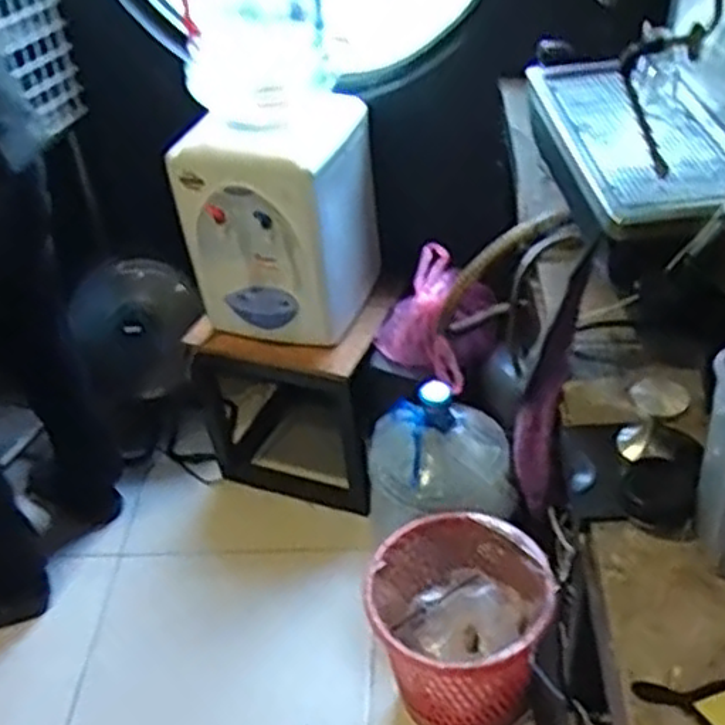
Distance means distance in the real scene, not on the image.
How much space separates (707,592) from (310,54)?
49.35 inches

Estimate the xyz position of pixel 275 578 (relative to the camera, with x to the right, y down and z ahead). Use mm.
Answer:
(-204, 508, 2021)

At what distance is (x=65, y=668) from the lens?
191.9cm

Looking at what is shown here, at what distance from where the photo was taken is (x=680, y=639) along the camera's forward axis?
0.706m

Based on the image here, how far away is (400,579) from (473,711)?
10.56 inches

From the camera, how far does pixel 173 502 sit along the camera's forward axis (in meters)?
2.194

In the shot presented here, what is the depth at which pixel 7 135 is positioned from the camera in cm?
149.7

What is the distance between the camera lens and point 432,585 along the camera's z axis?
161.7cm

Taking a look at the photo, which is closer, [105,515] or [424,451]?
[424,451]

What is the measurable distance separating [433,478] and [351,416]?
47.1cm

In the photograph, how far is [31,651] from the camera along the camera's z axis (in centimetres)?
191.5

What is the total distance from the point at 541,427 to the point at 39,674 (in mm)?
1429

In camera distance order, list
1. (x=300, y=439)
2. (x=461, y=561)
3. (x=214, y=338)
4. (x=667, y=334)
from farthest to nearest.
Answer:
(x=300, y=439), (x=214, y=338), (x=461, y=561), (x=667, y=334)

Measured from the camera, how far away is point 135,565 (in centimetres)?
206.2

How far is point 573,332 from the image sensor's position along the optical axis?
3.192ft

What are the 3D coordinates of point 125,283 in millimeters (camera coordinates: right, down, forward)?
(-602, -201, 2217)

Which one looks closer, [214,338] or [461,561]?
[461,561]

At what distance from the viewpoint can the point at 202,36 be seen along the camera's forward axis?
160.3 centimetres

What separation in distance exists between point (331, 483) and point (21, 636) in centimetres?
77.9

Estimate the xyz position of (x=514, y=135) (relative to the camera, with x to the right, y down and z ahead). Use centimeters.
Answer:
(24.7, -36.9, 142.2)

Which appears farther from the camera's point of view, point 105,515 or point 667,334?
point 105,515

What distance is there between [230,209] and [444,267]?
0.443 metres

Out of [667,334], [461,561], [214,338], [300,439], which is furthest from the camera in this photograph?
[300,439]
